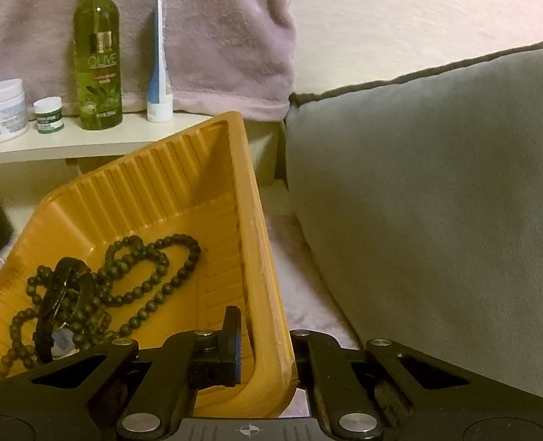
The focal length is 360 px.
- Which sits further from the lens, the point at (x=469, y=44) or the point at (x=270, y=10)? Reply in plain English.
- Between the point at (x=270, y=10) and the point at (x=469, y=44), the object deeper in the scene is the point at (x=469, y=44).
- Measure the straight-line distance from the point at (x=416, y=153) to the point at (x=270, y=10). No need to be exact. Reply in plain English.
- The estimated distance from the point at (x=270, y=10) to the point at (x=416, y=153) is 0.23 meters.
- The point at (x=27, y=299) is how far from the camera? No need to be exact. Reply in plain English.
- From the viewpoint of this photo, the point at (x=27, y=299) is 0.23 meters away.
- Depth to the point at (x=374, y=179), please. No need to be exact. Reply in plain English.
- The distance from the camera to the point at (x=374, y=179) is 0.26 meters.
